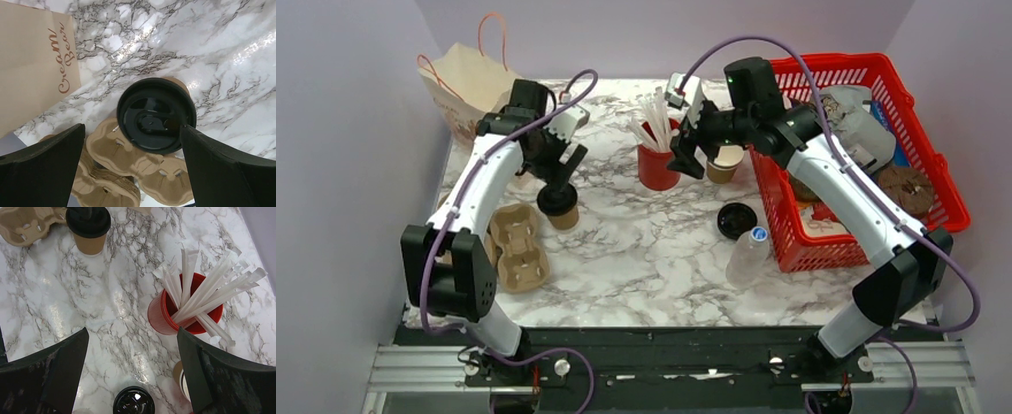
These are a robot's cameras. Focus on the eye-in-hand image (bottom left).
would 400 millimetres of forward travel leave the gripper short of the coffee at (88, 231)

no

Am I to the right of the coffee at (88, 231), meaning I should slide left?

yes

